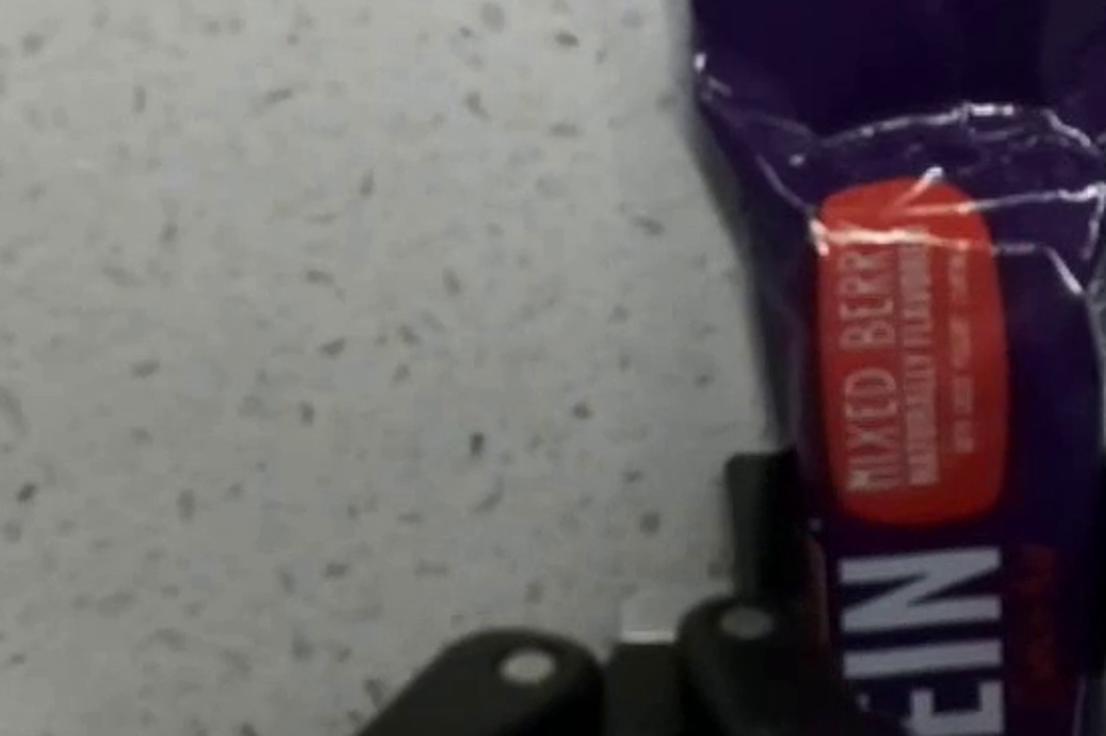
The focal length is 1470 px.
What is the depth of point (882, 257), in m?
0.15
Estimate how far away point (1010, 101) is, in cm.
14.9
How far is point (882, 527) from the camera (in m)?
0.15
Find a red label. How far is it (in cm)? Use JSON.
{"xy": [915, 341], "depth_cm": 15.1}
